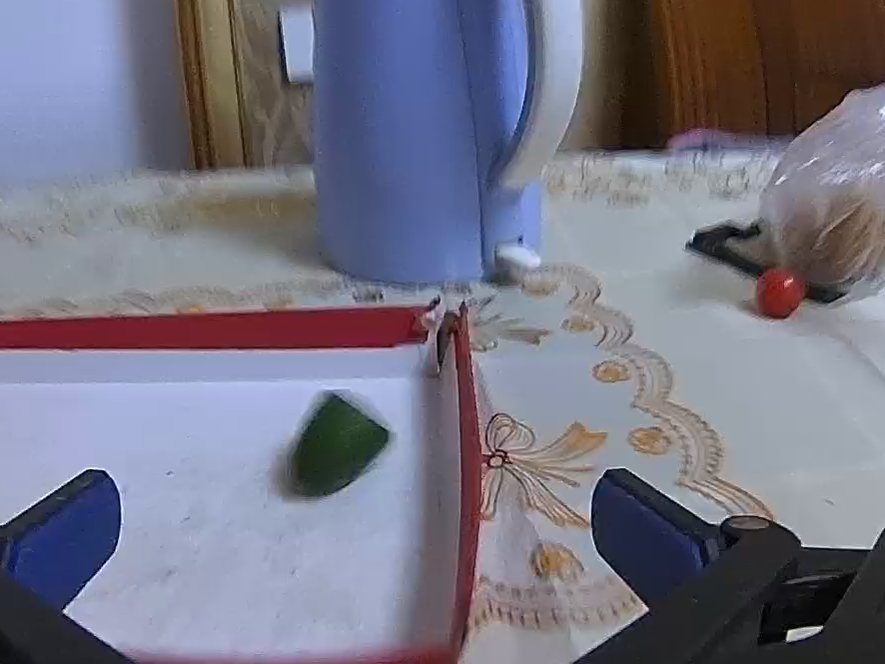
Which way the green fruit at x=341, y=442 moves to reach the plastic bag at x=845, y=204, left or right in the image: right.
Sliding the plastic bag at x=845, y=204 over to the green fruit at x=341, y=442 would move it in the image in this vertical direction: down.
